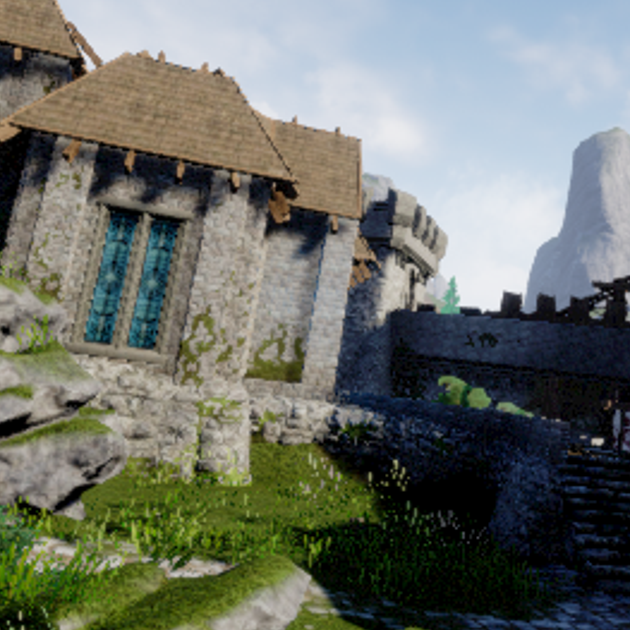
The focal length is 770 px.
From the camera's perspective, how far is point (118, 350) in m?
20.1

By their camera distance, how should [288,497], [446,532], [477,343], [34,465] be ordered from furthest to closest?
[477,343] > [288,497] > [446,532] > [34,465]

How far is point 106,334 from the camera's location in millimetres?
20405

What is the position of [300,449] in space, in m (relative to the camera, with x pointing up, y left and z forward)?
(-3.48, 0.19, 21.26)

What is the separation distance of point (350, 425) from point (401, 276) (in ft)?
88.7

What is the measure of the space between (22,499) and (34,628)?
7034 mm

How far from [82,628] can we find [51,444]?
23.6 feet

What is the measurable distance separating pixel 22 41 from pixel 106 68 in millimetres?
2942

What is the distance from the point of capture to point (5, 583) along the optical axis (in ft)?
25.3

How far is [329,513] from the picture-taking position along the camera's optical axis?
53.7ft

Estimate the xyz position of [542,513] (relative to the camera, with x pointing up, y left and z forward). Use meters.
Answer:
(-3.84, -4.53, 14.87)

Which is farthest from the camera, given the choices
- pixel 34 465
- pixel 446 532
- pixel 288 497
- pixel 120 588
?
pixel 288 497

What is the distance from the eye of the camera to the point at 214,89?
22.2 meters

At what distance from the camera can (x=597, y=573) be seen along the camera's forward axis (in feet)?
41.7

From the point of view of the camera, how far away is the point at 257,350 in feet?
78.1

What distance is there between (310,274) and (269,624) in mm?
17839

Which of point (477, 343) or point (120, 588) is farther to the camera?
point (477, 343)

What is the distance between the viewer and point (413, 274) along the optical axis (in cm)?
5034

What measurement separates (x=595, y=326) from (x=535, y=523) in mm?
27430

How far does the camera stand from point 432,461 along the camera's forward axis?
1931 centimetres

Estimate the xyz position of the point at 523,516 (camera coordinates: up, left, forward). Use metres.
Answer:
(-3.89, -4.16, 14.94)

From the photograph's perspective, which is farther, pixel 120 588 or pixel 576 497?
pixel 576 497

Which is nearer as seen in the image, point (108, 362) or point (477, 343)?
point (108, 362)
